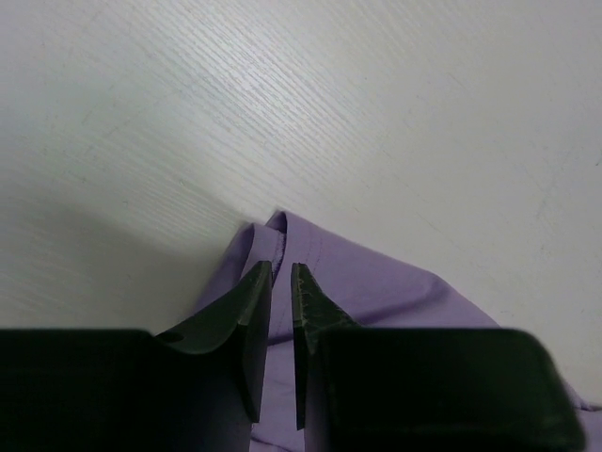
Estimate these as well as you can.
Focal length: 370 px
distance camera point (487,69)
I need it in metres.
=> 0.210
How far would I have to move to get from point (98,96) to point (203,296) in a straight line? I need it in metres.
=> 0.100
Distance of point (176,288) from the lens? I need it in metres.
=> 0.180
